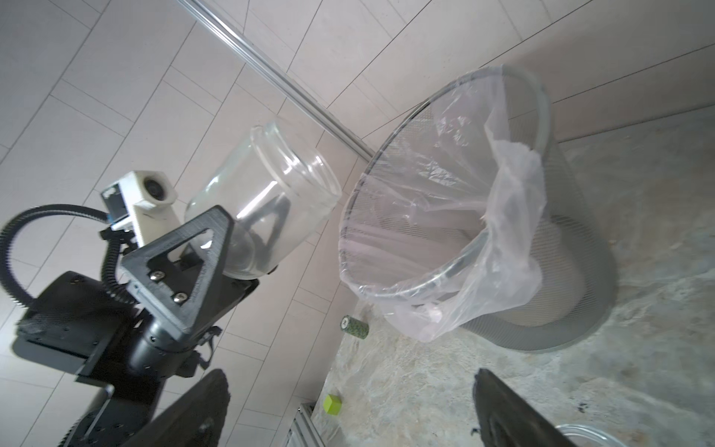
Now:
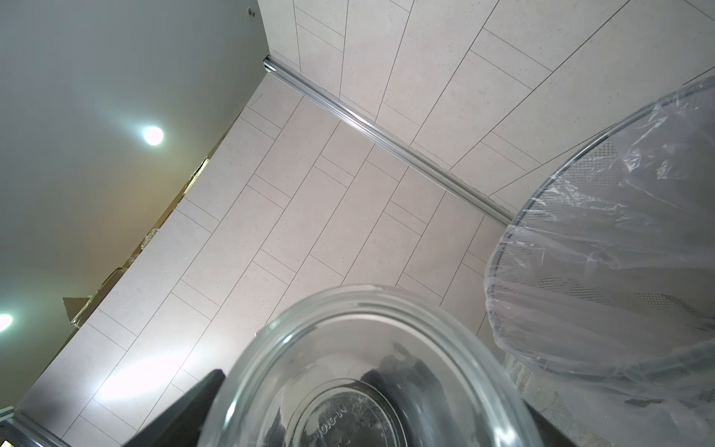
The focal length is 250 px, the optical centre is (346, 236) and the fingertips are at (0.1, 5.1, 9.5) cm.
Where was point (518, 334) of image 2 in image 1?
[357, 268]
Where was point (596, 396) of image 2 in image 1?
[398, 306]
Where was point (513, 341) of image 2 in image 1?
[351, 274]
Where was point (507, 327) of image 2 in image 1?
[350, 262]
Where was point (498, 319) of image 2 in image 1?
[345, 256]
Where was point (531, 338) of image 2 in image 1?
[366, 270]
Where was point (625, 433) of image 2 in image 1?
[408, 324]
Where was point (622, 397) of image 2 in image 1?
[408, 303]
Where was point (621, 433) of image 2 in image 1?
[407, 325]
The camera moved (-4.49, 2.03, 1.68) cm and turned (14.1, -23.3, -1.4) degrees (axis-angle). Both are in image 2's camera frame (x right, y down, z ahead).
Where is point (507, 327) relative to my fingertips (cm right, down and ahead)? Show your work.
Match in image 1: (350, 262)
Lens distortion: small
Without the rotation = (350, 262) rotated by (-14.1, 23.3, 1.4) degrees = (461, 336)
Parallax in x = 461 - 507 = -46 px
Pixels from centre = 461 - 346 = 115 px
Depth = (focal length × move right - pixels from centre × move ahead) / parallax = (250 × (-4.49) - 115 × 1.68) / (-46) = (-1122.5 - 193.2) / (-46) = -1315.7 / (-46) = 28.6 cm
Right of the camera ≈ 18.5 cm
Down from the camera ≈ 9.6 cm
From the fingertips = (right, down, depth) - fingertips = (18.5, 9.6, 28.6) - (0.1, 5.1, 9.5) = (18.4, 4.5, 19.1) cm
Between the fingers? no
